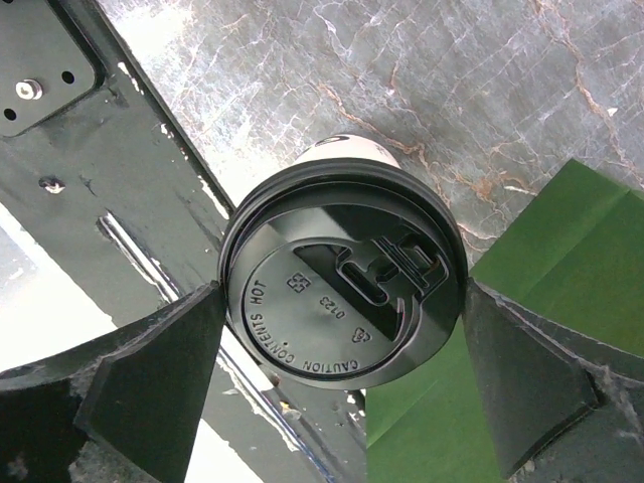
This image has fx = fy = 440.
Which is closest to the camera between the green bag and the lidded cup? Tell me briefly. The lidded cup, it seems.
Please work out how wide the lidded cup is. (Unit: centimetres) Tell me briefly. 8.3 cm
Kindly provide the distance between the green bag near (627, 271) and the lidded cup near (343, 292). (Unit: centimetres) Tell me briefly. Somewhere around 11.7 cm.
